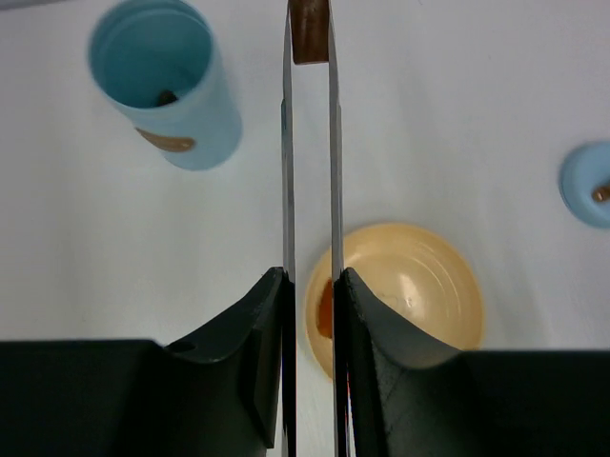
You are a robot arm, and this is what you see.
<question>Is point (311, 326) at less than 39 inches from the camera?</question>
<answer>Yes</answer>
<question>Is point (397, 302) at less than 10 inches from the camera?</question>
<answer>No</answer>
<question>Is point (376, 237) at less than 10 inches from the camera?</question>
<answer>No</answer>
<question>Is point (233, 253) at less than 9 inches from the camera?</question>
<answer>No</answer>
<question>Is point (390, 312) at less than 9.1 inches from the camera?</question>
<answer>Yes</answer>
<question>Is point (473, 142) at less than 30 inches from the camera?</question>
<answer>Yes</answer>
